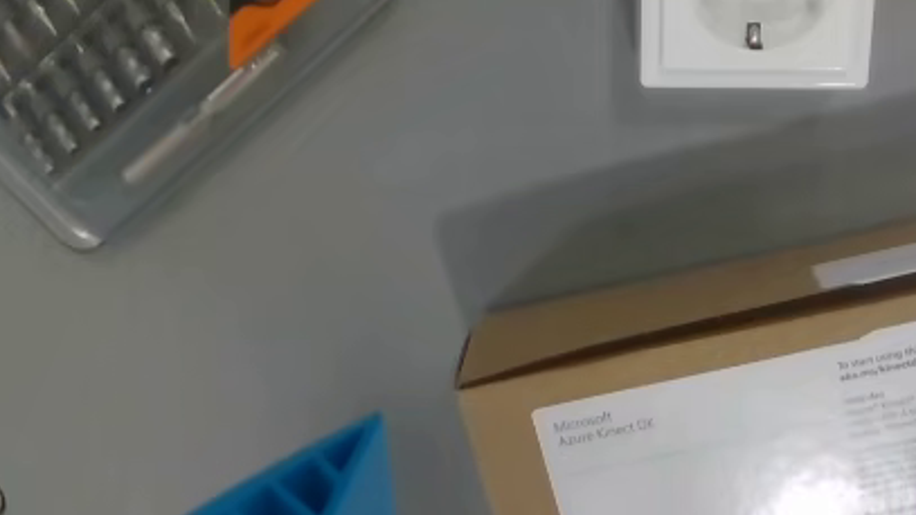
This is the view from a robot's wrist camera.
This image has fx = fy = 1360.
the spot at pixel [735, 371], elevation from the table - 6.2 centimeters.
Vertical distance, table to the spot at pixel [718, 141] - 0.0 centimeters.
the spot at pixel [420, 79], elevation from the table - 0.0 centimeters.
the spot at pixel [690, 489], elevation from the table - 6.3 centimeters.
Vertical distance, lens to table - 41.8 centimeters.
